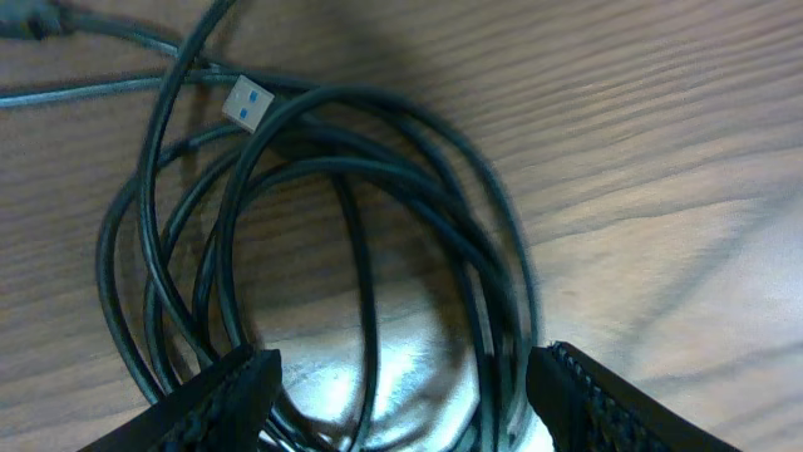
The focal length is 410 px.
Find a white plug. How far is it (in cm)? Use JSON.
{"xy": [249, 99], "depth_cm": 12.4}
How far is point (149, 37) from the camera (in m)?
0.129
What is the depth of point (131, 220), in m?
0.131
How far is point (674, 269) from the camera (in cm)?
15.2
